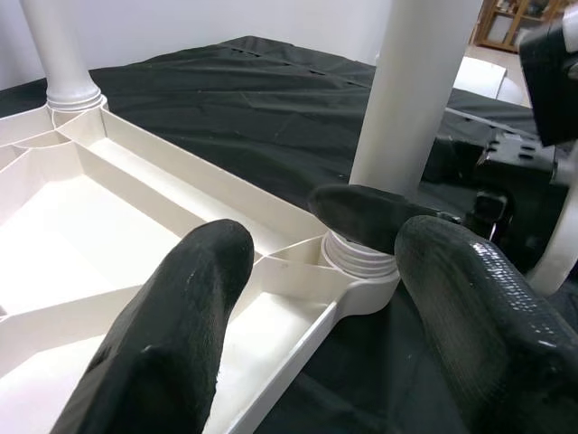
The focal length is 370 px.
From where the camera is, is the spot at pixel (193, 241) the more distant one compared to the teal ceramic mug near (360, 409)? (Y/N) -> not found
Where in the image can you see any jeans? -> no jeans visible
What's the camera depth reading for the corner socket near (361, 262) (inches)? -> 8.3
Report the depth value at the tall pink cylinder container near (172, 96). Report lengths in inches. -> no tall pink cylinder container in view
